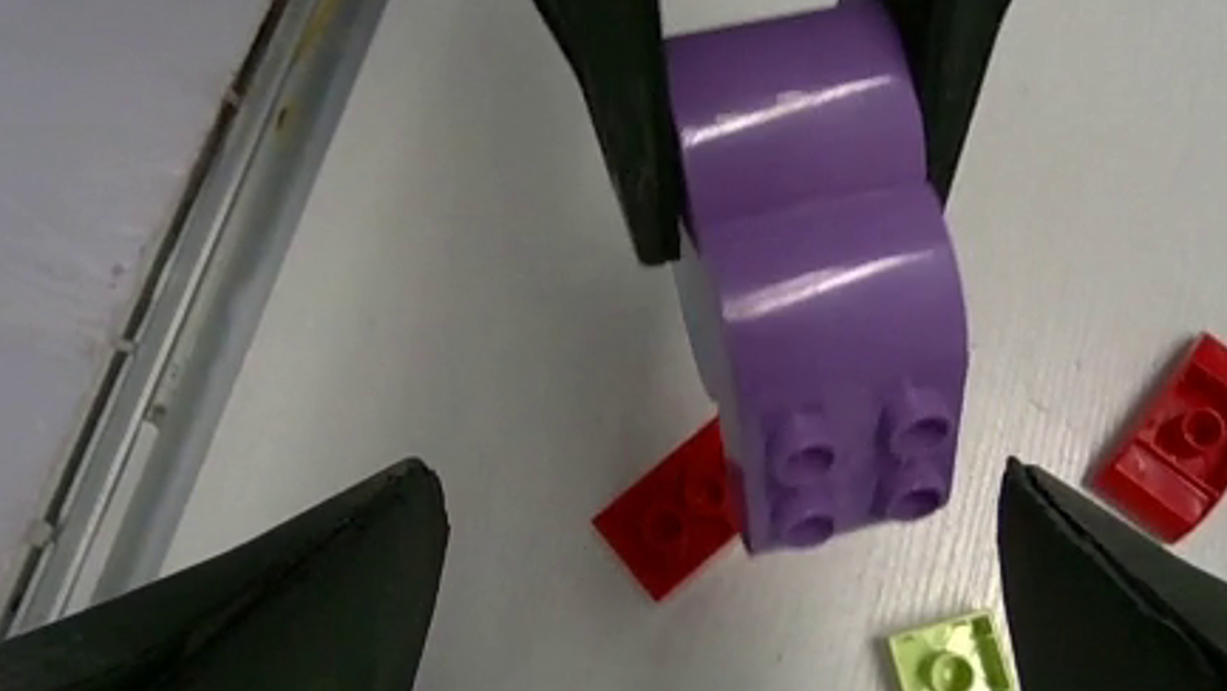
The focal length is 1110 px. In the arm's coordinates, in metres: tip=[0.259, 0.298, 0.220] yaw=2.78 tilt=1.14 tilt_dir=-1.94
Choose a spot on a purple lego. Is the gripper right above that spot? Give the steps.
Purple lego: at (817, 278)
Going straight down, the gripper lands at: (720, 499)
Gap right in the picture ≈ 0.012 m
Gap up in the picture ≈ 0.025 m
Picture right, in the arm's axes = (cos(yaw), sin(yaw)) = (cos(2.78), sin(2.78)) = (-0.935, 0.354)
Picture up, in the arm's axes = (-sin(yaw), cos(yaw)) = (-0.354, -0.935)
Move = gap right × picture right + gap up × picture up = 0.012 × (-0.935, 0.354) + 0.025 × (-0.354, -0.935) = (-0.020, -0.019) m
Target = tip + move = (0.259, 0.298) + (-0.020, -0.019) = (0.239, 0.279) m
Distance to move = √((-0.020)² + (-0.019)²) = 0.028 m
Lined up (within 0.02 m)? 0.028 ≥ 0.02, so no
